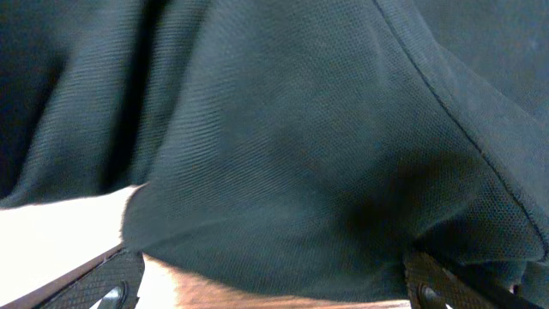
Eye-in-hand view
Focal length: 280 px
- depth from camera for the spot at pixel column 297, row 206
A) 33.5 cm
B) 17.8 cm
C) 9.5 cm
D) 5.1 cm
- C
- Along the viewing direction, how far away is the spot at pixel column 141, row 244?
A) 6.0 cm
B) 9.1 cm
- B
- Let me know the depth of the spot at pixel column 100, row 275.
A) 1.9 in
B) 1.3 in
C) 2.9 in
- C
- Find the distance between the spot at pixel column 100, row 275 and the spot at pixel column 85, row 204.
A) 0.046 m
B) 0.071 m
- A
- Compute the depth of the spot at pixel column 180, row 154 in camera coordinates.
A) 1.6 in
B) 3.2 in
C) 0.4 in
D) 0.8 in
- B
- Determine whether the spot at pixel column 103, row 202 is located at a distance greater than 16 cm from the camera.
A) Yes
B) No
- B
